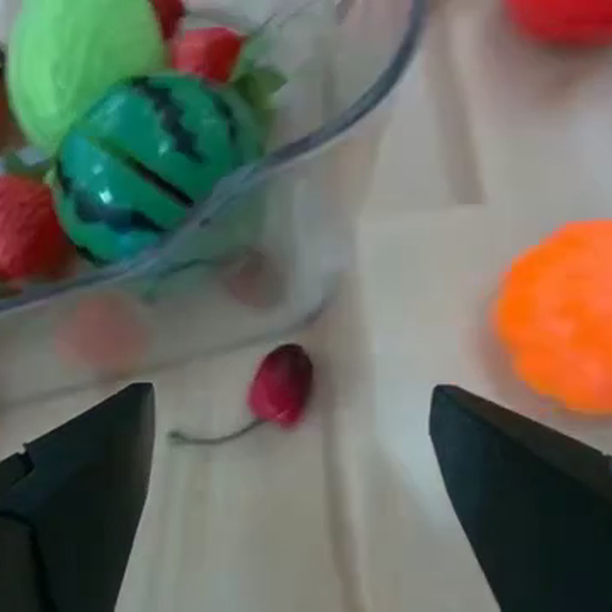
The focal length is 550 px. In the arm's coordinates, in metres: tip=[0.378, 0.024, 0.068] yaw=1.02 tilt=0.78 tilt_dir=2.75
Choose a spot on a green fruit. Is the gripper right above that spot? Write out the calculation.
Green fruit: pixel (87, 43)
Spot straight below the gripper: (312, 458)
Gap right in the image: about -0.060 m
Gap up in the image: about 0.121 m
Image right, in the arm's axes = (cos(yaw), sin(yaw)) = (cos(1.02), sin(1.02)) = (0.523, 0.852)
Image up, in the arm's axes = (-sin(yaw), cos(yaw)) = (-0.852, 0.523)
Move = gap right * image right + gap up * image up = -0.060 * (0.523, 0.852) + 0.121 * (-0.852, 0.523) = (-0.134, 0.012) m
Target = tip + move = (0.378, 0.024) + (-0.134, 0.012) = (0.244, 0.036) m
Length of the move = sqrt((-0.134)^2 + 0.012^2) = 0.135 m
Lined up (within 0.02 m)? 0.135 >= 0.02, so no
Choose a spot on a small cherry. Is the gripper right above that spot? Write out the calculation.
Small cherry: pixel (279, 391)
Spot straight below the gripper: (312, 458)
Gap right in the image: about -0.008 m
Gap up in the image: about 0.017 m
Image right, in the arm's axes = (cos(yaw), sin(yaw)) = (cos(1.02), sin(1.02)) = (0.523, 0.852)
Image up, in the arm's axes = (-sin(yaw), cos(yaw)) = (-0.852, 0.523)
Move = gap right * image right + gap up * image up = -0.008 * (0.523, 0.852) + 0.017 * (-0.852, 0.523) = (-0.019, 0.002) m
Target = tip + move = (0.378, 0.024) + (-0.019, 0.002) = (0.359, 0.026) m
Length of the move = sqrt((-0.019)^2 + 0.002^2) = 0.019 m
Lined up (within 0.02 m)? 0.019 < 0.02, so yes
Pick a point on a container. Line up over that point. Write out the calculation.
Container: pixel (158, 308)
Spot straight below the gripper: (312, 458)
Gap right in the image: about -0.049 m
Gap up in the image: about 0.051 m
Image right, in the arm's axes = (cos(yaw), sin(yaw)) = (cos(1.02), sin(1.02)) = (0.523, 0.852)
Image up, in the arm's axes = (-sin(yaw), cos(yaw)) = (-0.852, 0.523)
Move = gap right * image right + gap up * image up = -0.049 * (0.523, 0.852) + 0.051 * (-0.852, 0.523) = (-0.069, -0.015) m
Target = tip + move = (0.378, 0.024) + (-0.069, -0.015) = (0.309, 0.009) m
Length of the move = sqrt((-0.069)^2 + (-0.015)^2) = 0.071 m
Lined up before moving (within 0.02 m)? 0.071 >= 0.02, so no
